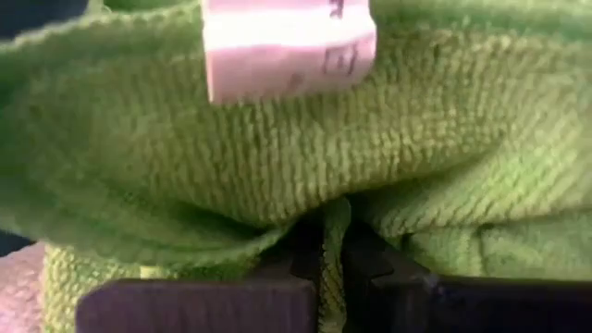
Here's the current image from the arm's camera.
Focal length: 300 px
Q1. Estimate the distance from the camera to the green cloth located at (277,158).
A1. It's roughly 7.3 cm from the lens.

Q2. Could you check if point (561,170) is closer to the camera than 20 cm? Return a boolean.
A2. True

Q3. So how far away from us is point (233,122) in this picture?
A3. Around 6.9 cm.

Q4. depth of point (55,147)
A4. That's 7.0 cm.

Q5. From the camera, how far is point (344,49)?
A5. Estimated at 6.1 cm.

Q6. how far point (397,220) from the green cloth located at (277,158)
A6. Close to 3.9 cm.

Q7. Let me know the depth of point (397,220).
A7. Estimated at 8.5 cm.

